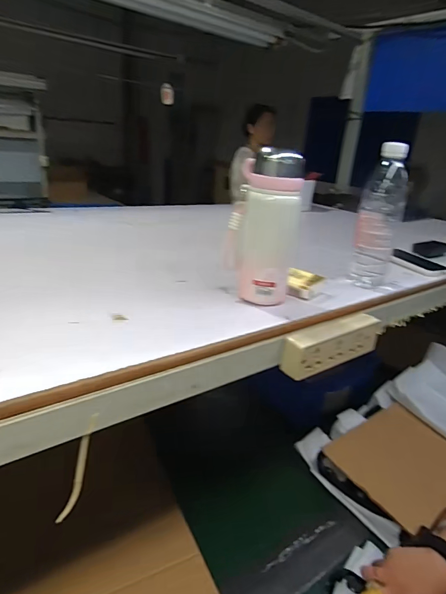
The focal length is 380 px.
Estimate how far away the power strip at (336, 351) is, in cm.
52.2
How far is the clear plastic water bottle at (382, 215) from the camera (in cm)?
63.0
